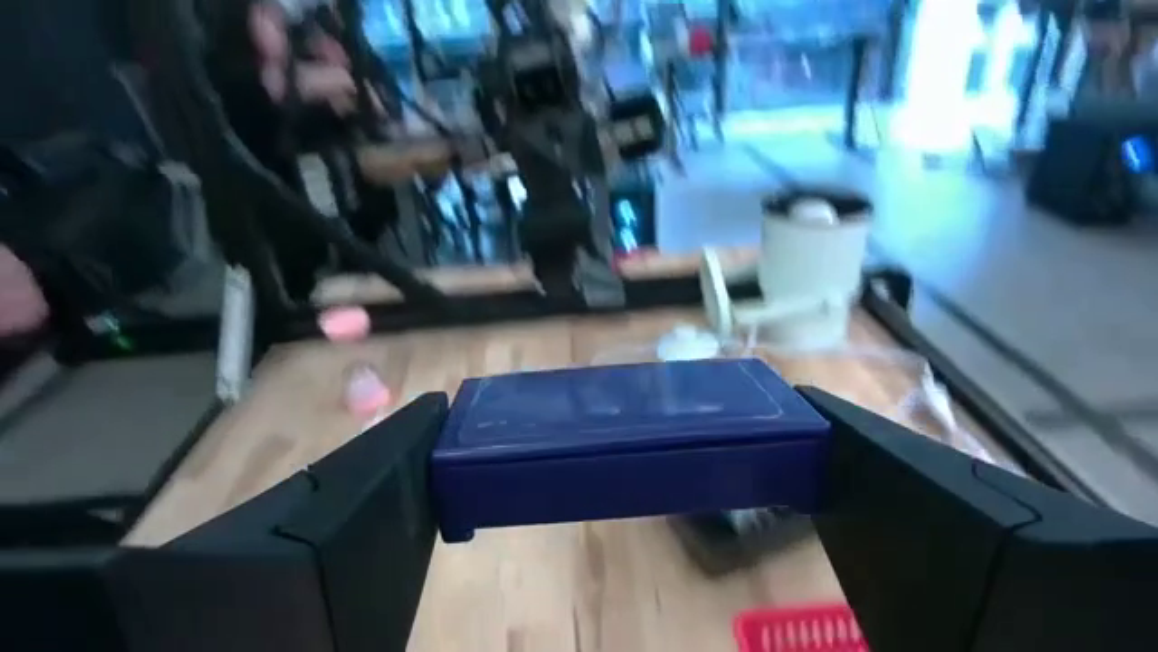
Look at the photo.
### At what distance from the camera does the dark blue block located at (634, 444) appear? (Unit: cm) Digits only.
8.9

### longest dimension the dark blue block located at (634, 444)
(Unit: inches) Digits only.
2.4

